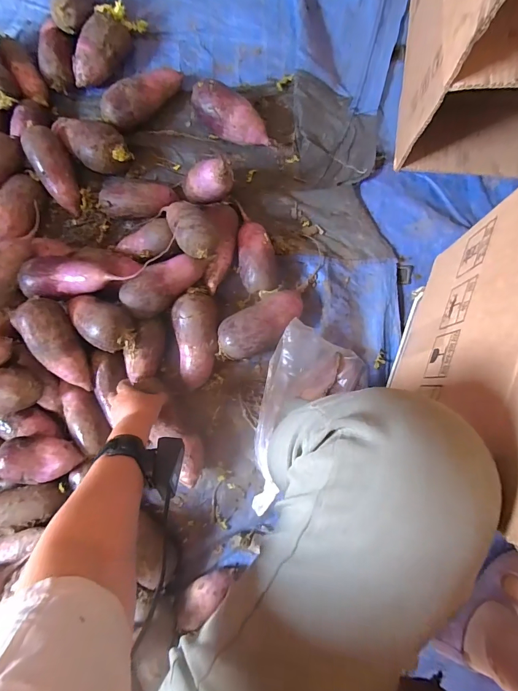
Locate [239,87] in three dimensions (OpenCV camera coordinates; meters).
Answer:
(-0.038, -0.511, 0.711)

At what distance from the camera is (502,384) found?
265 mm

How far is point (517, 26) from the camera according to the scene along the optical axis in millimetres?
402

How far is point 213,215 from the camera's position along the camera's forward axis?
64.5 cm

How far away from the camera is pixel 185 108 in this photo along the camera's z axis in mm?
725

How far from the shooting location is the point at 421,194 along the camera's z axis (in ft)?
2.164

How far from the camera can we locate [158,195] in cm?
65.9

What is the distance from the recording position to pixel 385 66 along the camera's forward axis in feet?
2.239

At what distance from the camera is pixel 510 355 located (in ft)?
0.882

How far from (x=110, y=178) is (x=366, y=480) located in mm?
729

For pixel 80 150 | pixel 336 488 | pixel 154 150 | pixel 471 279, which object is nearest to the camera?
pixel 336 488

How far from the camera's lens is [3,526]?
0.551 meters

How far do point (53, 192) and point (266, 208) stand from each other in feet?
1.300

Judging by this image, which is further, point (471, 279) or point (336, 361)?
point (336, 361)

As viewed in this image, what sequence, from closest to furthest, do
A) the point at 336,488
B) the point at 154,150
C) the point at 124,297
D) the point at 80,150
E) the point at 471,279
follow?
1. the point at 336,488
2. the point at 471,279
3. the point at 124,297
4. the point at 80,150
5. the point at 154,150

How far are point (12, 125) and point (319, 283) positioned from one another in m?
0.663

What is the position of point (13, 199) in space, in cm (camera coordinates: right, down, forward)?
(-45.3, -26.8, 66.1)

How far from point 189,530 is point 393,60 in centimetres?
95.0

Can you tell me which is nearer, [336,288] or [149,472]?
[149,472]

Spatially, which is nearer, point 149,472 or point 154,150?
point 149,472

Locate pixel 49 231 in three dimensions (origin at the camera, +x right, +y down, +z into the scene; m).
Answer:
(-0.414, -0.226, 0.710)

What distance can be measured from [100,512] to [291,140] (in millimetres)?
681

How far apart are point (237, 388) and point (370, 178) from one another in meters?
0.461
